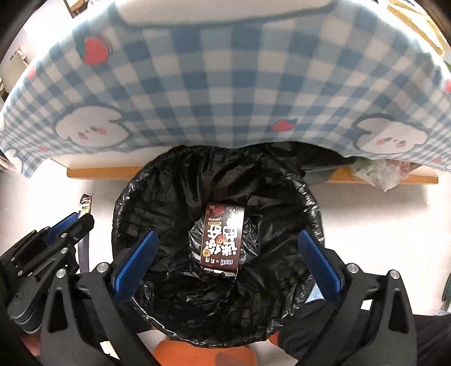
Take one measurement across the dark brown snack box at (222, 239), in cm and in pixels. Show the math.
Real span ≈ 9.0 cm
Edges: (202, 237), (241, 242)
Apparent span = √((241 - 202)² + (242 - 237)²) = 39 px
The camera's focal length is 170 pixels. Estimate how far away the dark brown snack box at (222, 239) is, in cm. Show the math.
Distance from the camera = focal length · real span / apparent span = 170 · 9.0 / 39 = 39.2 cm
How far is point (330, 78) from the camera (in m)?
0.081
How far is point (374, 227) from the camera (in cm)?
42.2
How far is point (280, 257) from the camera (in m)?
0.252
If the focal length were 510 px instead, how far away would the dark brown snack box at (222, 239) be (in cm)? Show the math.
Distance from the camera = focal length · real span / apparent span = 510 · 9.0 / 39 = 117.7 cm
